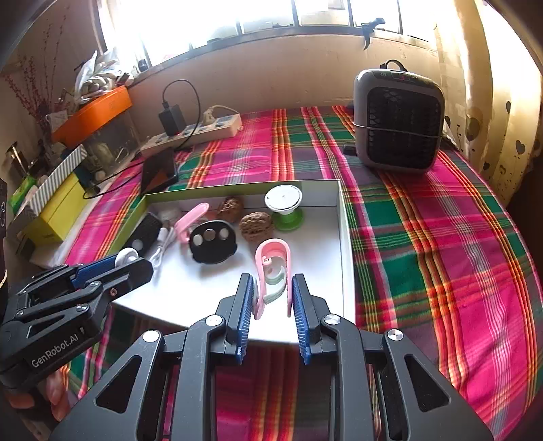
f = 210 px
In this picture, how far from the camera is the spot at 376,140?
Answer: about 20.9 centimeters
In this picture, how far from the camera is the spot at 388,141?
Answer: about 20.2 centimeters
In this picture, how far from the camera is the spot at 423,213?
Answer: about 18.7 centimeters
In this picture, how far from the camera is the spot at 374,209?
Answer: about 20.3 centimeters
